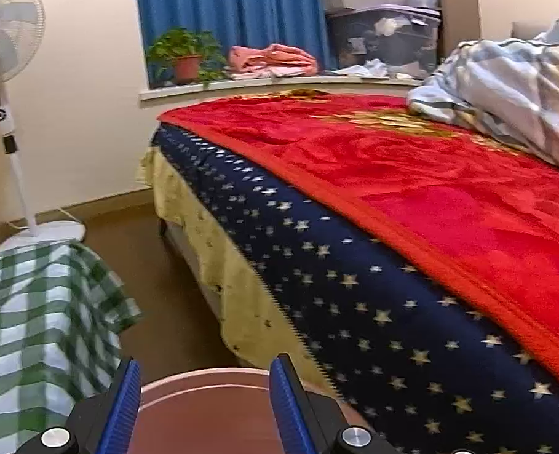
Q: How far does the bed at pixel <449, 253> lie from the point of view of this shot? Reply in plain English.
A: From the viewpoint of this photo, the bed at pixel <449, 253> is 230 millimetres away.
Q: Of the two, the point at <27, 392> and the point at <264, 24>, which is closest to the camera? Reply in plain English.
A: Weighing the point at <27, 392> against the point at <264, 24> for camera distance, the nearer is the point at <27, 392>.
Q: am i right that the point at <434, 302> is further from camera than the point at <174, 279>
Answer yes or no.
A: No.
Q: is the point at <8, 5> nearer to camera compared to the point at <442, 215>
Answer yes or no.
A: No.
